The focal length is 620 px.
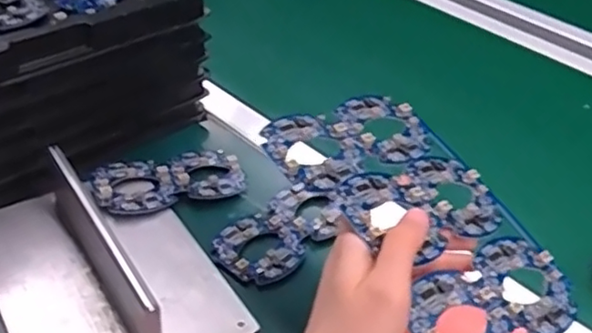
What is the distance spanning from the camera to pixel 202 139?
63.1cm

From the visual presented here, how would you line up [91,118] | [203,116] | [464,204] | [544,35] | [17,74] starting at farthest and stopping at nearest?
[544,35] → [203,116] → [91,118] → [17,74] → [464,204]

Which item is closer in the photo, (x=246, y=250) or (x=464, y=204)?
(x=464, y=204)

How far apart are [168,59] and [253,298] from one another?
9.09 inches

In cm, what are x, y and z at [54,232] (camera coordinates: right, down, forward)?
(-18.3, 5.0, 47.2)

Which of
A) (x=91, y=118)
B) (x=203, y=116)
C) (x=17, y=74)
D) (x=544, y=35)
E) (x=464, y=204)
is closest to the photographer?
(x=464, y=204)

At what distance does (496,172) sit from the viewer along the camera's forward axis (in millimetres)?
936

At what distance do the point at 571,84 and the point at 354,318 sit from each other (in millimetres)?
700

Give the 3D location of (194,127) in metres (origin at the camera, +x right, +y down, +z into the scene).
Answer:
(-0.101, -0.038, 0.619)

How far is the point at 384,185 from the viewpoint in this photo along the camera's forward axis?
376 mm

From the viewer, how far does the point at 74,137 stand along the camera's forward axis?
1.689ft

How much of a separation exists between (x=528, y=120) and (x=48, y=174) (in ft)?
2.223

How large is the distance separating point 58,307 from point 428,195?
25.4 cm

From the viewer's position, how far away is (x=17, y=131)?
475 millimetres

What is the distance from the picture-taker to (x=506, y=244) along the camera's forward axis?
0.397m

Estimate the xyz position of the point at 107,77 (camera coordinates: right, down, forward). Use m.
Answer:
(-0.153, -0.072, 0.509)

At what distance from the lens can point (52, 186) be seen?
19.78 inches

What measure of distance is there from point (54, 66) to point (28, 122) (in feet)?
0.154

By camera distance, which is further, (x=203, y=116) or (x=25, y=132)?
(x=203, y=116)

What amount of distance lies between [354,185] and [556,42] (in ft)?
2.239

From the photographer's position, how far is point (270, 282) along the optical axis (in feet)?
1.499

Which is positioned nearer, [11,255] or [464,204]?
[464,204]

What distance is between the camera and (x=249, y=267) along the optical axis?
1.506ft
